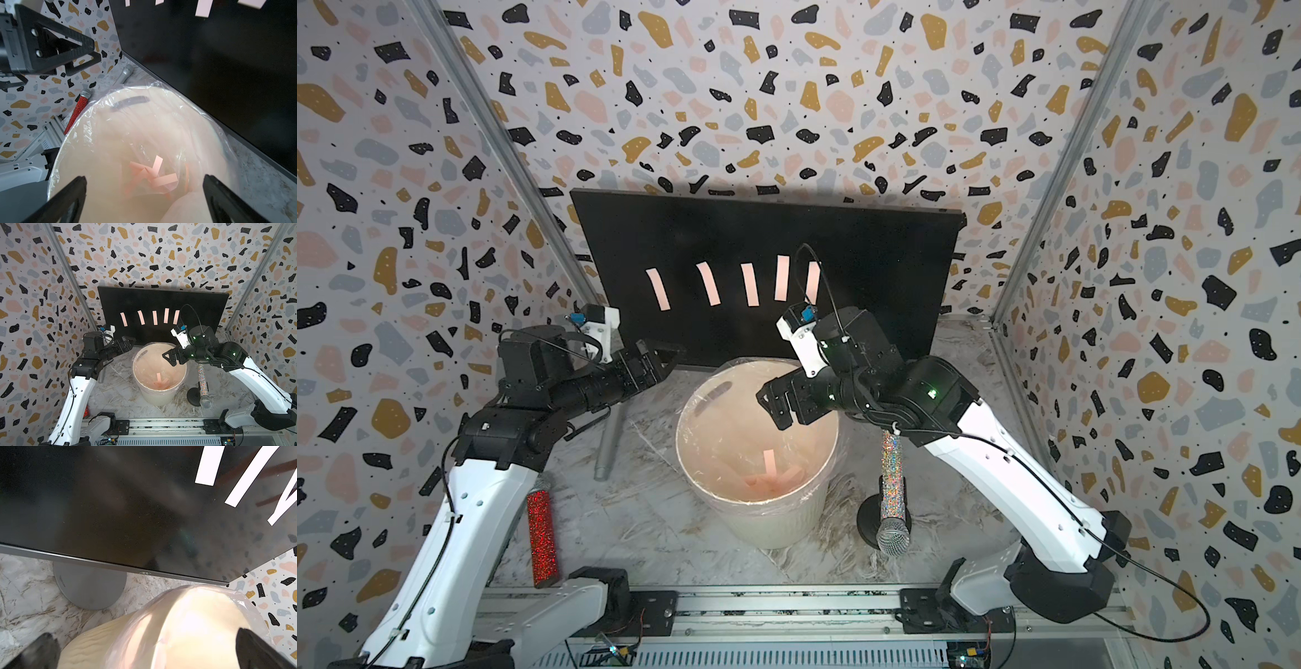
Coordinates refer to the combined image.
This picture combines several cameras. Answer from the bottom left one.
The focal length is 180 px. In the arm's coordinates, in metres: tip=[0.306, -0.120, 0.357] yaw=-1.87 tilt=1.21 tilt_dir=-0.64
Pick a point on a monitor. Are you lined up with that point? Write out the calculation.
Monitor: pixel (2, 479)
Going straight down, the gripper lands at: (12, 663)
Error right in the picture ≈ -0.094 m
Error up in the picture ≈ 0.101 m
Picture right, in the arm's axes = (cos(yaw), sin(yaw)) = (cos(-1.87), sin(-1.87)) = (-0.295, -0.956)
Picture up, in the arm's axes = (-sin(yaw), cos(yaw)) = (0.956, -0.295)
Move = error right × picture right + error up × picture up = -0.094 × (-0.295, -0.956) + 0.101 × (0.956, -0.295) = (0.124, 0.060) m
Target = tip + move = (0.306, -0.120) + (0.124, 0.060) = (0.430, -0.060) m
Length of the move = √(0.124² + 0.060²) = 0.138 m
Lined up (within 0.02 m)? 0.138 ≥ 0.02, so no
